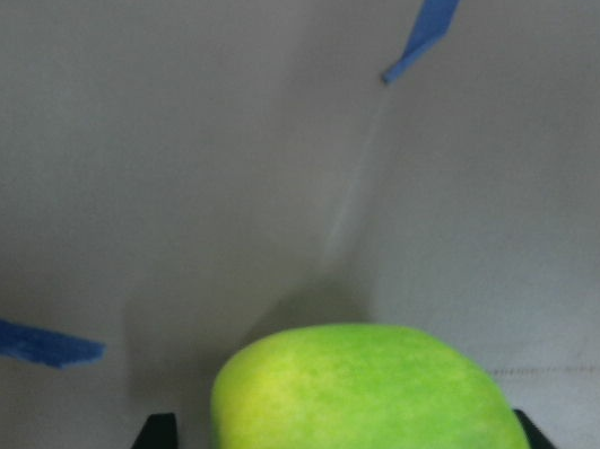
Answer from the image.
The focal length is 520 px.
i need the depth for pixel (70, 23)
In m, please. 0.127 metres.
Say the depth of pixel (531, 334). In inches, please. 7.0 inches.
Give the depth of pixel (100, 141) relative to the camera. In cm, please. 13.4 centimetres.
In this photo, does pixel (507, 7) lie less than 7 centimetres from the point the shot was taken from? No.
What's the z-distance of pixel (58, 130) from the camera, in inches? 5.2 inches.
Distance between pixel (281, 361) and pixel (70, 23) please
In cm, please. 9.8 centimetres.
